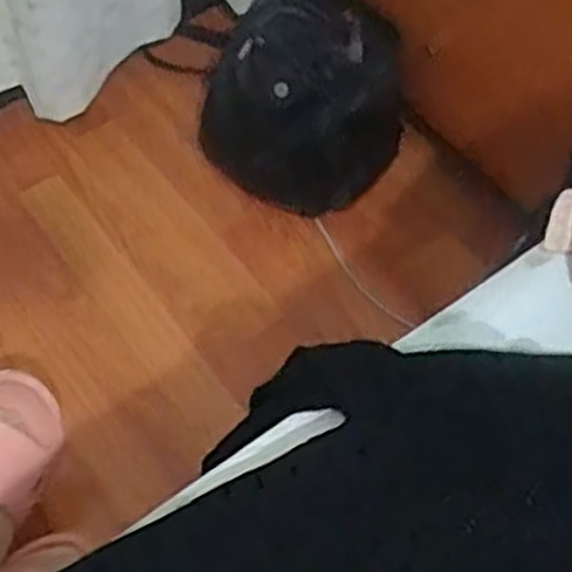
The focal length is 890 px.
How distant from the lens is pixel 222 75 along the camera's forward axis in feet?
4.17

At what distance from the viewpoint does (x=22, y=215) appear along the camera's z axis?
1278 mm

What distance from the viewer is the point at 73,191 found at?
131.6 cm

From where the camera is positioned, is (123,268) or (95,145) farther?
(95,145)

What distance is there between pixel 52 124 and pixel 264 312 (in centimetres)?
48.5

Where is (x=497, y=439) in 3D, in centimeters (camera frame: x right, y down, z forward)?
(13.3, 9.6, 55.9)

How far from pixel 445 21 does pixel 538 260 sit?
560 millimetres

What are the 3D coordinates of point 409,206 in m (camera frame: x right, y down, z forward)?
(0.181, -0.116, 1.303)

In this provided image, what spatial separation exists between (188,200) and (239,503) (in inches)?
31.41

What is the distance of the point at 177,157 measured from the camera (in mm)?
1349

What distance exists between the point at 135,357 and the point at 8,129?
1.494 feet

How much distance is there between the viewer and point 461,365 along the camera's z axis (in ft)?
1.94

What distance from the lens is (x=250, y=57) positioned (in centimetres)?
123.8

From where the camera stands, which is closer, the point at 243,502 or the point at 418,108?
the point at 243,502

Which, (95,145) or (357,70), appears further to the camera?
(95,145)

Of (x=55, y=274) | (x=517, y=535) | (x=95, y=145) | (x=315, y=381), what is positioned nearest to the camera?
(x=517, y=535)

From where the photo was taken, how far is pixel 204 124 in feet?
4.30

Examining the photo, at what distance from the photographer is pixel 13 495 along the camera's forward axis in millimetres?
928

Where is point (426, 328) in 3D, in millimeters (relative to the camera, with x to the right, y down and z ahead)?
(103, 31, 653)

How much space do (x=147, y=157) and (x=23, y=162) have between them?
0.627 ft

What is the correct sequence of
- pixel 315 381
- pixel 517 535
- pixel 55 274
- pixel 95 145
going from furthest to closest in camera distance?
pixel 95 145 → pixel 55 274 → pixel 315 381 → pixel 517 535

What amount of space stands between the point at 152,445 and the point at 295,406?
57.0 cm

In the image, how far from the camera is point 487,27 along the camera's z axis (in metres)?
1.09
